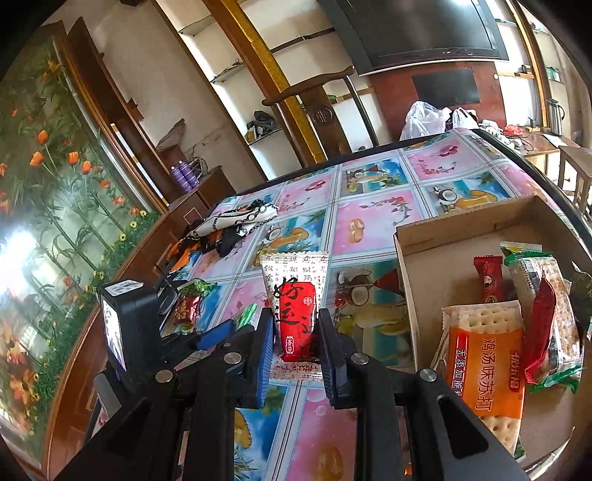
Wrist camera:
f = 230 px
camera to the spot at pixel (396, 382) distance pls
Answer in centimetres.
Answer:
6.5 cm, roughly.
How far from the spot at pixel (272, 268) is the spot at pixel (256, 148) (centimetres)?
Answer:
roughly 148.1 cm
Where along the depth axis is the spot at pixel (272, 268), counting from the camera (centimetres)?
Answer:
12.1 cm.
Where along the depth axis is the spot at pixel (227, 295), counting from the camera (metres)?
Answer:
The depth is 0.339 m.
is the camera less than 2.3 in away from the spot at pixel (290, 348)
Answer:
No
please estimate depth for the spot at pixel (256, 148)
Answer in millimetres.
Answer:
Looks like 1392 mm.
